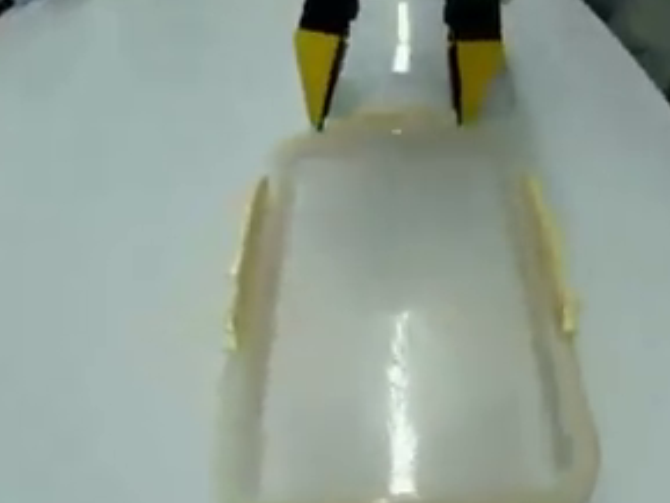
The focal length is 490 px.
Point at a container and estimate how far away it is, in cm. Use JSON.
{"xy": [406, 434], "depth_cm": 14.7}
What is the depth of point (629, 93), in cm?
26.5
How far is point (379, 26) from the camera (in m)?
0.309
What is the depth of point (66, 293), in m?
0.178
